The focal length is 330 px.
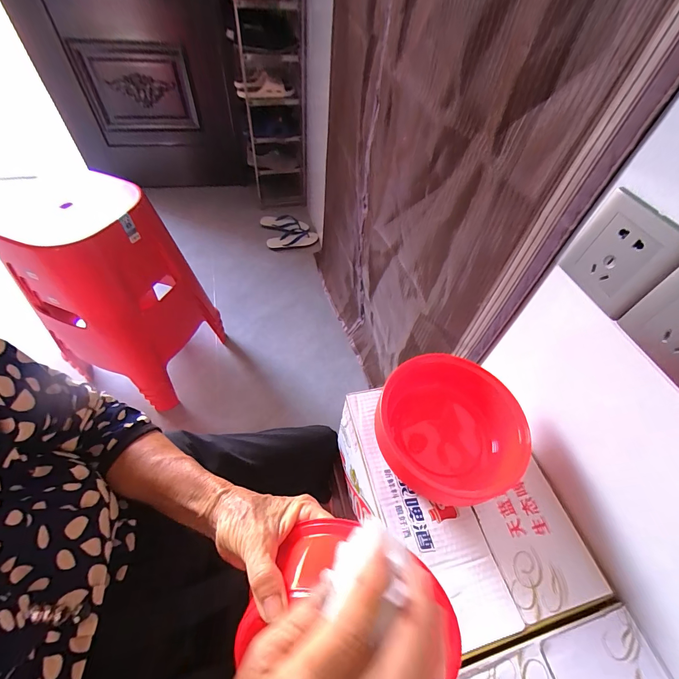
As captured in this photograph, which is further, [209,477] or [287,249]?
[287,249]

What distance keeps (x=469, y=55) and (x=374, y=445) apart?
512 mm

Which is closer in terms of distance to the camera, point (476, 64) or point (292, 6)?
point (476, 64)

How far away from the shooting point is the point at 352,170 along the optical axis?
1145mm

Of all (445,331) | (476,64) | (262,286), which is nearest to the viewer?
(476,64)

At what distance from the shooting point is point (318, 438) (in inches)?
22.83

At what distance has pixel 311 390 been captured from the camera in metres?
1.158

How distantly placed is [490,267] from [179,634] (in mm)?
547

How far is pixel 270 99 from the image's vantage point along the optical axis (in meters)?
1.514

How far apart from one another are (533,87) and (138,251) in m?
0.801

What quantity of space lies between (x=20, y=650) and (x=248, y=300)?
1.323m

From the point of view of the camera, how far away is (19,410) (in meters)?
0.244

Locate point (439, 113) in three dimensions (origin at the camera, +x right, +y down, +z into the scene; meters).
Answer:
(0.149, -0.336, 0.486)

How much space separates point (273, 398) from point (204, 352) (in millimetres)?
316

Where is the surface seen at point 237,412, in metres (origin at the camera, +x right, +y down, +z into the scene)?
(-0.358, 0.258, 1.149)

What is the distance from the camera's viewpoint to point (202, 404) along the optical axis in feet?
3.782

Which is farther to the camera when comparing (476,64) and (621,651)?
(476,64)

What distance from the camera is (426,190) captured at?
562 millimetres

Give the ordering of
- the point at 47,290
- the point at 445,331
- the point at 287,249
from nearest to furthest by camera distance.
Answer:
the point at 445,331, the point at 47,290, the point at 287,249

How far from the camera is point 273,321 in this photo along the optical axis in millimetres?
1342

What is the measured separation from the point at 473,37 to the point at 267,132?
4.733ft

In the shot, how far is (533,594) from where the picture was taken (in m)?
0.350

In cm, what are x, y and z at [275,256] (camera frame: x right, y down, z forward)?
(-32.0, -41.5, 162.9)
